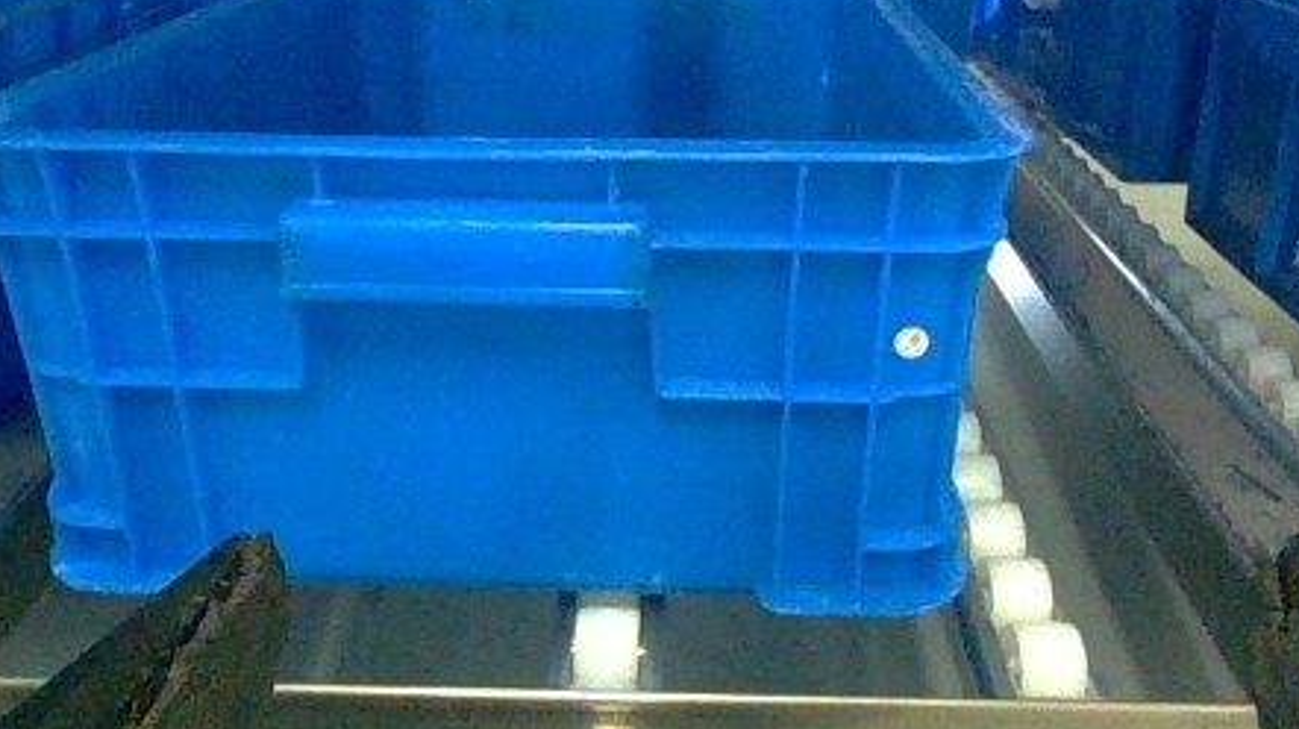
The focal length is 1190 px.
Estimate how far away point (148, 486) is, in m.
0.382
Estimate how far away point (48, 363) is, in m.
0.370
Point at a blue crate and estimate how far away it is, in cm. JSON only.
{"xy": [386, 295], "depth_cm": 32.9}
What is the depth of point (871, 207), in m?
0.330
